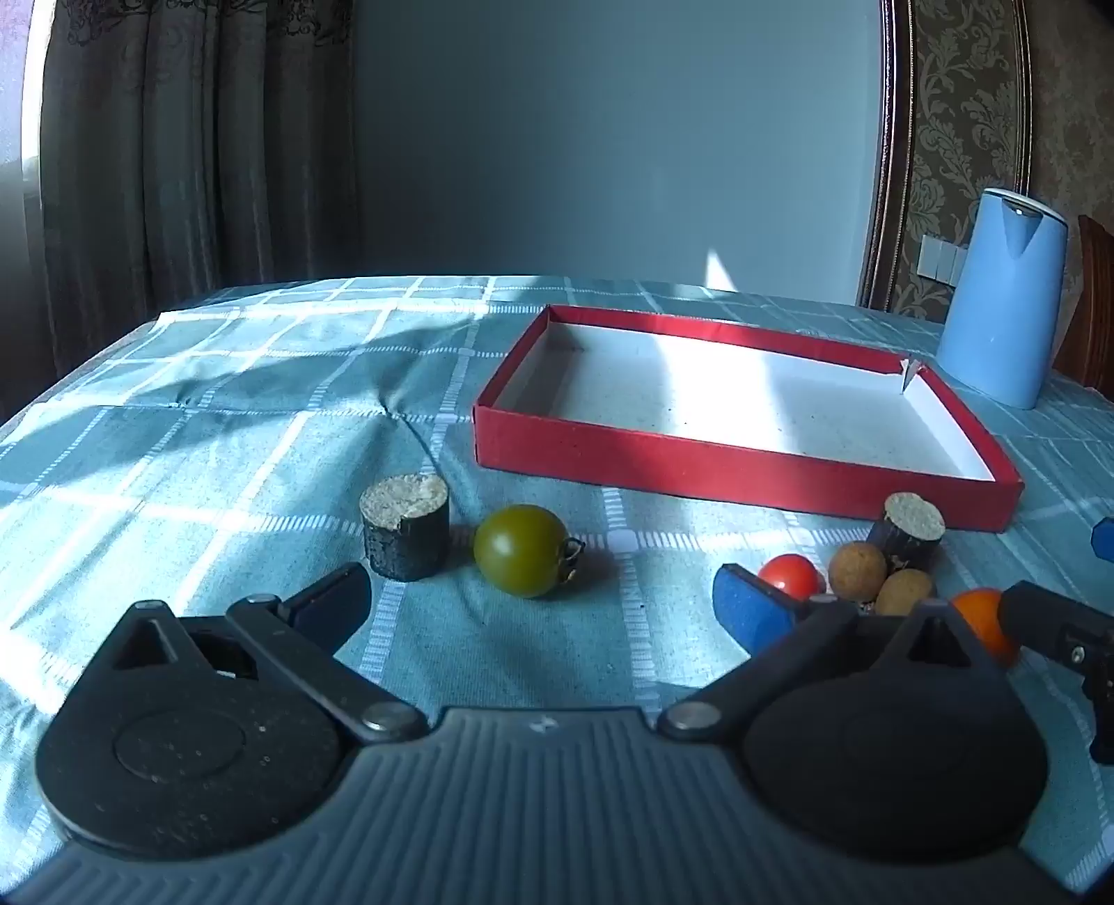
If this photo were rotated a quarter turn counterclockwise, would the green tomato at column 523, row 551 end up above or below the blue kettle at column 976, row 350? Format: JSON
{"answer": "below"}
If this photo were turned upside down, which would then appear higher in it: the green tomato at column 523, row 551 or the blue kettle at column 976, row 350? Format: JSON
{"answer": "the green tomato"}
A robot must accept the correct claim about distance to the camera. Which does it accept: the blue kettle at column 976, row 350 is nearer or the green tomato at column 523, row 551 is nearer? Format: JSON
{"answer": "the green tomato is nearer"}
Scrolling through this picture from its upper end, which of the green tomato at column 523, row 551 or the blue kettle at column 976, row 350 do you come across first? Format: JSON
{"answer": "the blue kettle"}
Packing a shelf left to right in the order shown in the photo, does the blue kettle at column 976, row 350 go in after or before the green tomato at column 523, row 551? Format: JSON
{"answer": "after"}
